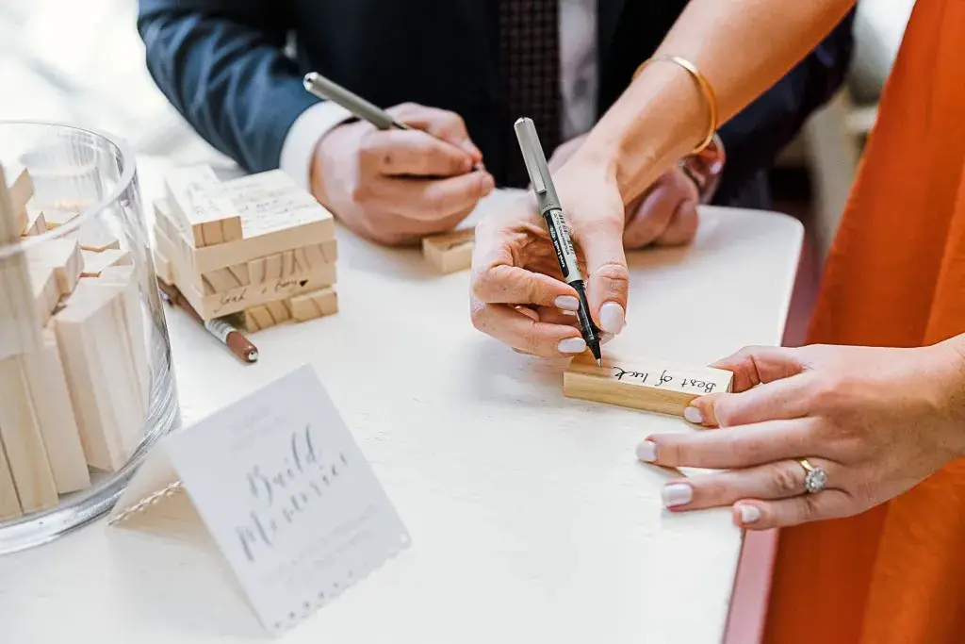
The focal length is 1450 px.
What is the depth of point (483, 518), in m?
0.580
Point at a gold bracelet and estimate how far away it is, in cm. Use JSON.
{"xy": [701, 87], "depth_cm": 75.8}
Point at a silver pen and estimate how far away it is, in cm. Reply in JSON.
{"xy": [556, 228], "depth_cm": 67.8}
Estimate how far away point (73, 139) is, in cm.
62.7
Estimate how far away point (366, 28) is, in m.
0.912
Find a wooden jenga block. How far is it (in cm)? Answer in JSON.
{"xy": [101, 373], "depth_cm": 56.5}
